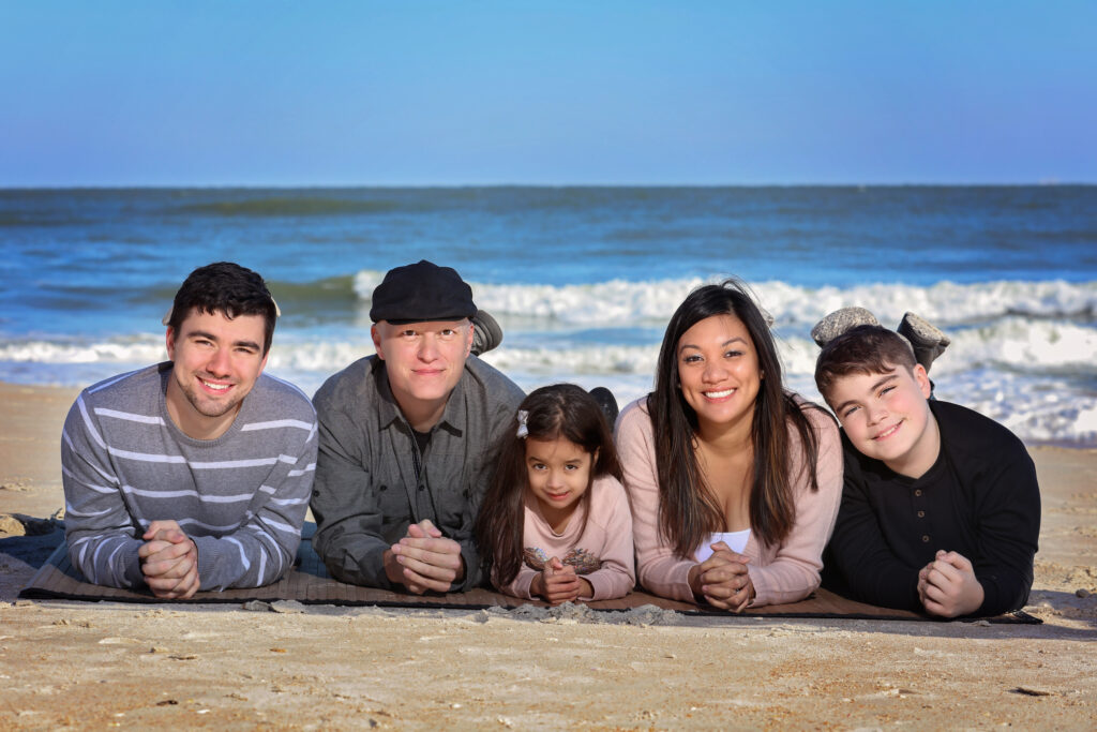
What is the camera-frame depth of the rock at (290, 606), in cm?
360.0
